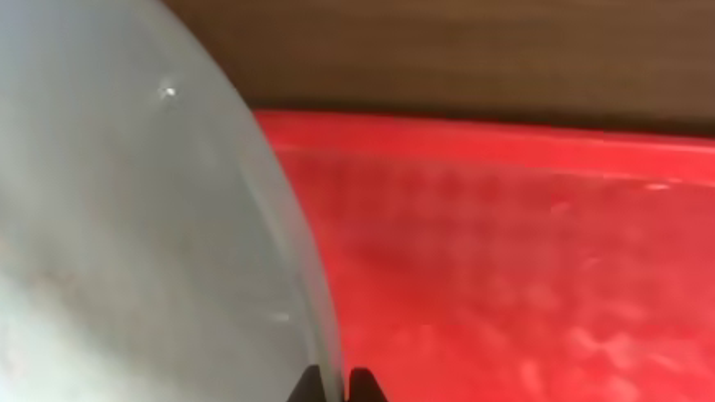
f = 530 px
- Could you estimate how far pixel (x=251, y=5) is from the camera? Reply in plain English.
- Roughly 28.6 centimetres.
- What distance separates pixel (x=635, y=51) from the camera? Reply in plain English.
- Somewhere near 24.2 centimetres.
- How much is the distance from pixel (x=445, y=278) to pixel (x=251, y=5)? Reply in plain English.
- Roughly 17.7 centimetres in a straight line.
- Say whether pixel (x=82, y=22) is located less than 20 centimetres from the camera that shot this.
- yes
